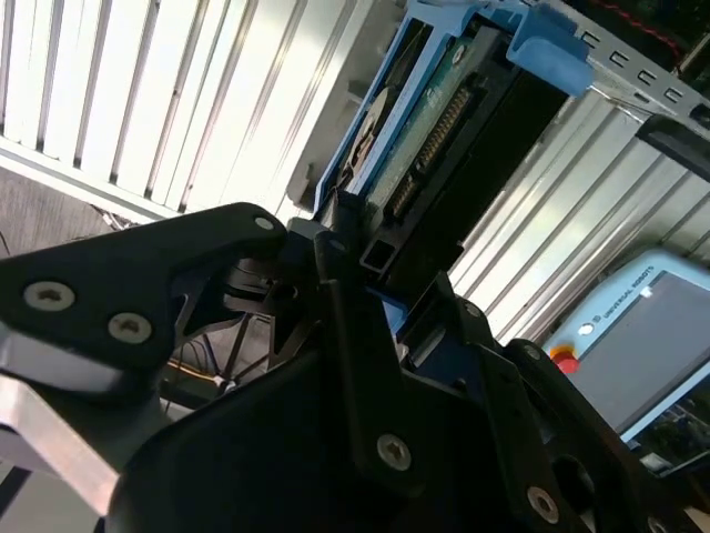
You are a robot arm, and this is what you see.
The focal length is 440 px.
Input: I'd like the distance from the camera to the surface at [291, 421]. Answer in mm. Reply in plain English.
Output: 70 mm or so.
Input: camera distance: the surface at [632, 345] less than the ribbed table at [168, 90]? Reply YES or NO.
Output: NO
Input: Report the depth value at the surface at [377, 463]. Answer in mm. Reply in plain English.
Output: Its depth is about 62 mm.
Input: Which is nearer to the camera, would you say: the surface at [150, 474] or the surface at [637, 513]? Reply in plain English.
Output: Pretty sure it's the surface at [150, 474].
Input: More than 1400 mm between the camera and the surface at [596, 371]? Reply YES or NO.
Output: NO
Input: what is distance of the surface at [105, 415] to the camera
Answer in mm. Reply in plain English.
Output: About 63 mm from the camera.
